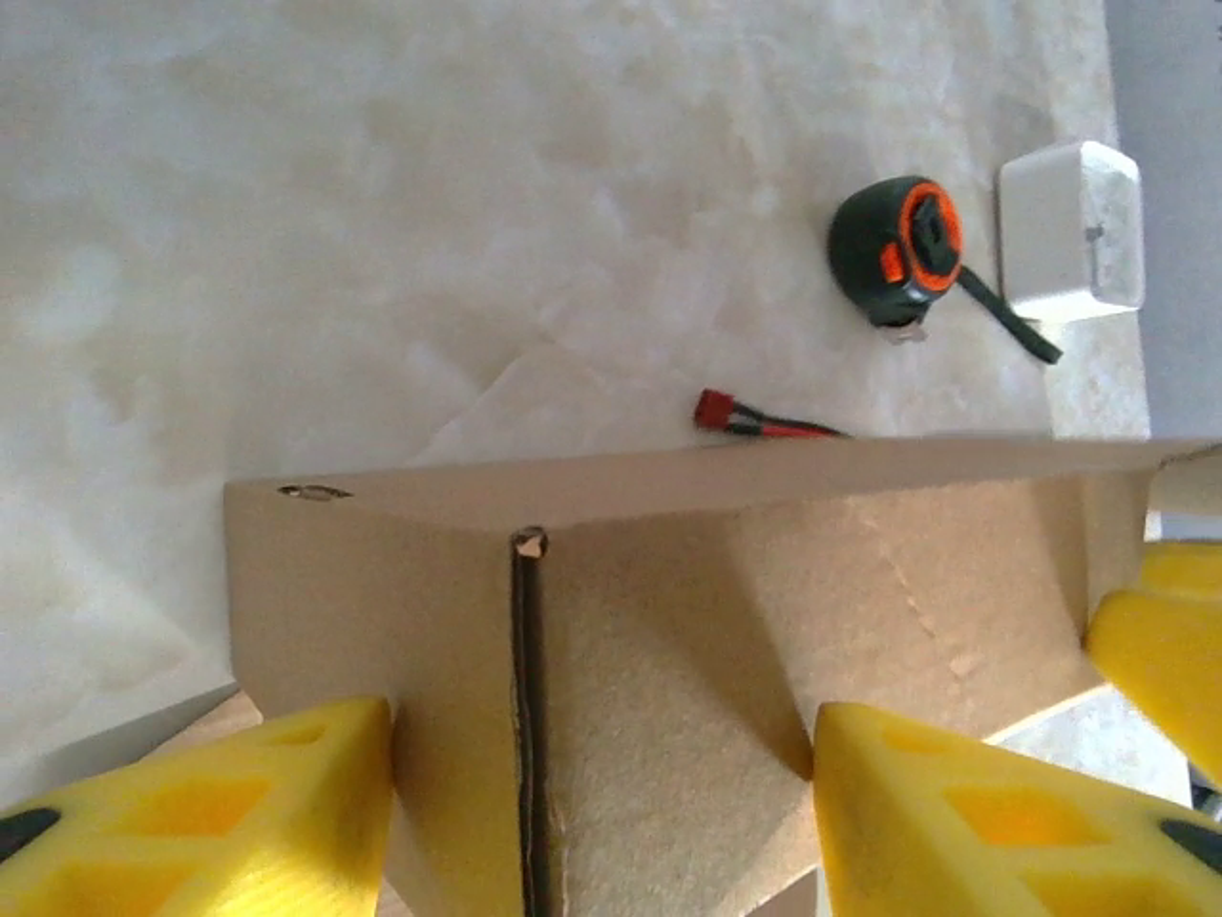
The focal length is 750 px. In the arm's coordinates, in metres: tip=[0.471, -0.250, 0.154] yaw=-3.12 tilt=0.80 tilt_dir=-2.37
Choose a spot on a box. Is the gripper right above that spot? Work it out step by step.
Box: pixel (608, 640)
Going straight down, the gripper lands at: (604, 739)
Gap right in the image ≈ -0.013 m
Gap up in the image ≈ 0.016 m
Image right, in the arm's axes = (cos(yaw), sin(yaw)) = (cos(-3.12), sin(-3.12)) = (-1.000, -0.022)
Image up, in the arm's axes = (-sin(yaw), cos(yaw)) = (0.022, -1.000)
Move = gap right · image right + gap up · image up = -0.013 · (-1.000, -0.022) + 0.016 · (0.022, -1.000) = (0.013, -0.016) m
Target = tip + move = (0.471, -0.250) + (0.013, -0.016) = (0.484, -0.266) m
Distance to move = √(0.013² + (-0.016)²) = 0.021 m
Lined up (within 0.02 m)? 0.021 ≥ 0.02, so no
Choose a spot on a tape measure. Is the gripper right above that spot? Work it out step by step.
Tape measure: pixel (898, 234)
Going straight down, the gripper lands at: (604, 739)
Gap right in the image ≈ 0.212 m
Gap up in the image ≈ 0.137 m
Image right, in the arm's axes = (cos(yaw), sin(yaw)) = (cos(-3.12), sin(-3.12)) = (-1.000, -0.022)
Image up, in the arm's axes = (-sin(yaw), cos(yaw)) = (0.022, -1.000)
Move = gap right · image right + gap up · image up = 0.212 · (-1.000, -0.022) + 0.137 · (0.022, -1.000) = (-0.209, -0.142) m
Target = tip + move = (0.471, -0.250) + (-0.209, -0.142) = (0.262, -0.392) m
Distance to move = √((-0.209)² + (-0.142)²) = 0.253 m
Lined up (within 0.02 m)? 0.253 ≥ 0.02, so no
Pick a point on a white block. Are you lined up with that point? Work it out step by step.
White block: pixel (1066, 199)
Going straight down, the gripper lands at: (604, 739)
Gap right in the image ≈ 0.356 m
Gap up in the image ≈ 0.185 m
Image right, in the arm's axes = (cos(yaw), sin(yaw)) = (cos(-3.12), sin(-3.12)) = (-1.000, -0.022)
Image up, in the arm's axes = (-sin(yaw), cos(yaw)) = (0.022, -1.000)
Move = gap right · image right + gap up · image up = 0.356 · (-1.000, -0.022) + 0.185 · (0.022, -1.000) = (-0.352, -0.193) m
Target = tip + move = (0.471, -0.250) + (-0.352, -0.193) = (0.119, -0.443) m
Distance to move = √((-0.352)² + (-0.193)²) = 0.401 m
Lined up (within 0.02 m)? 0.401 ≥ 0.02, so no
